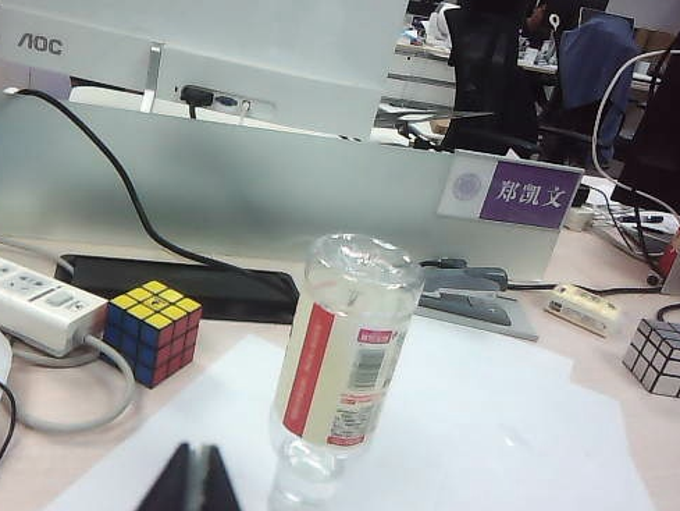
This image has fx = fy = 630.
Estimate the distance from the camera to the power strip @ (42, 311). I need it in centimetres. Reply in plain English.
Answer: Somewhere near 51.7 centimeters.
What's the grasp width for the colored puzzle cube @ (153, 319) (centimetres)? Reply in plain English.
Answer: Probably around 7.0 centimeters.
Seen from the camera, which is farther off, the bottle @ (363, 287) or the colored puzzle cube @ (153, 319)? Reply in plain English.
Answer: The colored puzzle cube is the farther one.
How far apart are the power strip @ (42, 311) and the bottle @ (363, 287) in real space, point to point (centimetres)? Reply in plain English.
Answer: approx 30.2 centimeters
